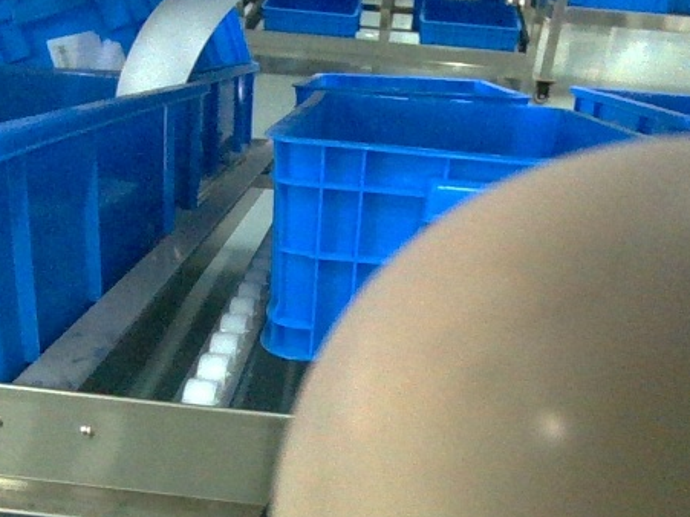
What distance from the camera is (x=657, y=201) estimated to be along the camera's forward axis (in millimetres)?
65

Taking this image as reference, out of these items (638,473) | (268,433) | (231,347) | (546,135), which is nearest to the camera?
(638,473)

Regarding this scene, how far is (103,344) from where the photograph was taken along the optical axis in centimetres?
44.0

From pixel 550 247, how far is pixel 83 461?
1.303 ft

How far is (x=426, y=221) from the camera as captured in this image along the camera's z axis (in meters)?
0.417

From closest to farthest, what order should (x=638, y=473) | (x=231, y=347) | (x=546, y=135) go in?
(x=638, y=473) < (x=231, y=347) < (x=546, y=135)

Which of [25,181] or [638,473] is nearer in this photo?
[638,473]

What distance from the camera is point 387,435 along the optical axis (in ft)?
0.209

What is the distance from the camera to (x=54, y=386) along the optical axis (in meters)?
0.385

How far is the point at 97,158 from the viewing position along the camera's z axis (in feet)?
1.560

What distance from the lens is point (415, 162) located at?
40.3cm

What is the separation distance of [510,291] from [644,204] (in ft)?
0.056

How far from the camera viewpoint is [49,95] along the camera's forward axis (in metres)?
0.786

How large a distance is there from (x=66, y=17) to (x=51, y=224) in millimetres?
541

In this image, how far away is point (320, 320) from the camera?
0.453 m

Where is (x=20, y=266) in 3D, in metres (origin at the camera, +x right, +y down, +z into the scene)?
(-0.205, 0.005, 0.386)

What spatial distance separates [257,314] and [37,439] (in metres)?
0.219

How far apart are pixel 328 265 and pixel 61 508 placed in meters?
0.239

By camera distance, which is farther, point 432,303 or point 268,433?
point 268,433

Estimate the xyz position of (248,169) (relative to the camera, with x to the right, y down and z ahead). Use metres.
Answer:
(-0.147, -0.136, 0.948)

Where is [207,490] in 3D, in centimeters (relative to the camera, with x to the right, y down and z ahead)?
(-8.9, 15.1, 39.2)

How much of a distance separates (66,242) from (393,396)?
1.415ft

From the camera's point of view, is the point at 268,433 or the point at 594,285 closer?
the point at 594,285
